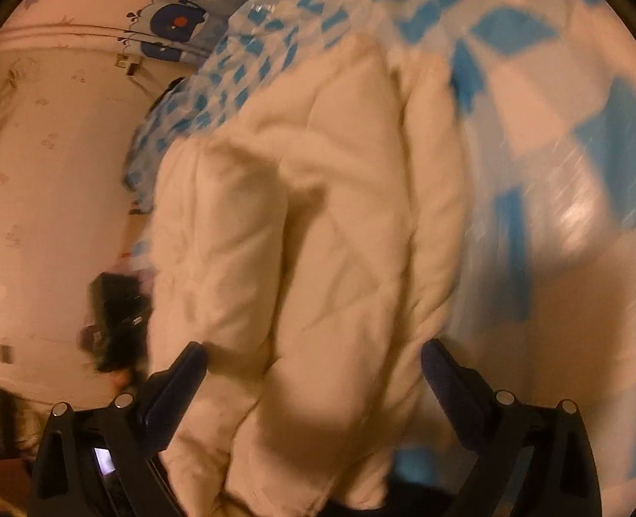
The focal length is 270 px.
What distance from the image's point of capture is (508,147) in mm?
114

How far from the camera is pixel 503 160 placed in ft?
0.383

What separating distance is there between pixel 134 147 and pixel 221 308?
116.2 centimetres

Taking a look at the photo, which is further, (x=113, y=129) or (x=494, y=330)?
(x=113, y=129)

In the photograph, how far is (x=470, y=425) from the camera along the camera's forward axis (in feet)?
0.211

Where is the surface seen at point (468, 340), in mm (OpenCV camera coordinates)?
(81, 43, 122)

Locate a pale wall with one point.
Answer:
[33,198]

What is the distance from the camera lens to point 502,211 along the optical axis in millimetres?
117

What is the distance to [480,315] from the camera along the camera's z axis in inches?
4.70

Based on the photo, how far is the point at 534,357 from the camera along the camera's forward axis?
9.2 cm

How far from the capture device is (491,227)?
121 millimetres

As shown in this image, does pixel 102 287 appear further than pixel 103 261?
No

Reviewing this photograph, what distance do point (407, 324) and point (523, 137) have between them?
0.423 feet

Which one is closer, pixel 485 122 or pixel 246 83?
pixel 485 122

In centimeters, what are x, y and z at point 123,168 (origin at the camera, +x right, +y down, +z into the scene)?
(-100.5, -48.3, 104.8)

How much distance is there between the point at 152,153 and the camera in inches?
32.54

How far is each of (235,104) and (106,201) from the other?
2.916 feet

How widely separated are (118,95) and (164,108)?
2.414 feet
